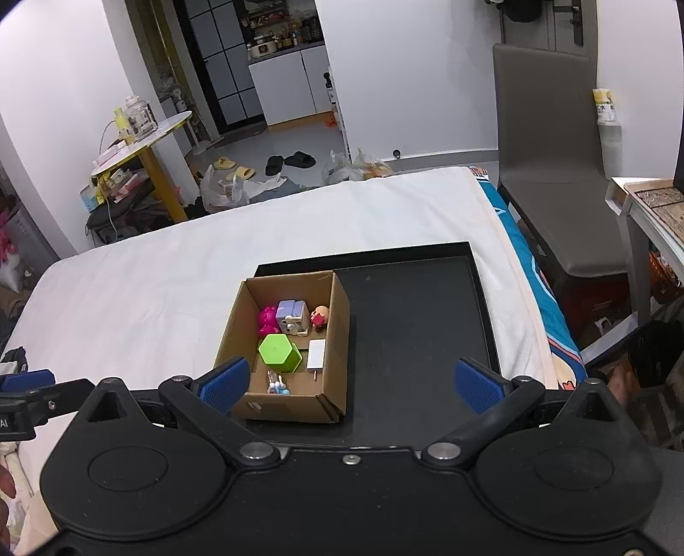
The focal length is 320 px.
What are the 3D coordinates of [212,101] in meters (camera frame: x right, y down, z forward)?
(-1.463, -1.892, 2.707)

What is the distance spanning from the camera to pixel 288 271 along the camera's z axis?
0.605m

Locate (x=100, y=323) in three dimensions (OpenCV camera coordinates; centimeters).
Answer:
(-66.0, 10.9, 63.9)

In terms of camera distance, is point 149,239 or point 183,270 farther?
point 149,239

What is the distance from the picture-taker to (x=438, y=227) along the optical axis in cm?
62.4

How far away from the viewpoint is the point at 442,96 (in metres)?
1.390

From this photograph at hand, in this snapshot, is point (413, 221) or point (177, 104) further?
point (177, 104)

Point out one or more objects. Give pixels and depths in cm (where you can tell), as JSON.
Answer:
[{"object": "black tray", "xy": [411, 325], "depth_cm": 47.7}, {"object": "white charger plug", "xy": [315, 356]}, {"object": "white bed", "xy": [163, 274], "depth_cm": 71.5}, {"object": "grey chair", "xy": [552, 171], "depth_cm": 74.5}, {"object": "lilac toy", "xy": [292, 314], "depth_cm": 47.0}, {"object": "green hexagonal block", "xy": [280, 352], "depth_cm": 42.1}]

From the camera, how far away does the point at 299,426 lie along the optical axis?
398 mm

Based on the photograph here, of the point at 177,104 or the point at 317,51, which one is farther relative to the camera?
the point at 177,104

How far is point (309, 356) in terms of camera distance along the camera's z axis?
439 millimetres

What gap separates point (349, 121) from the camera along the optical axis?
151.1cm

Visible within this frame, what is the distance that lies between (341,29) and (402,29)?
28.7 cm

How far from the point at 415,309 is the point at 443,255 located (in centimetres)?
12.4

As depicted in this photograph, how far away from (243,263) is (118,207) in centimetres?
124.2

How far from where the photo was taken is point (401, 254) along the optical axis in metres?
0.560

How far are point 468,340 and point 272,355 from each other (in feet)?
0.915

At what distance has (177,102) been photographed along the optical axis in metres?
2.390
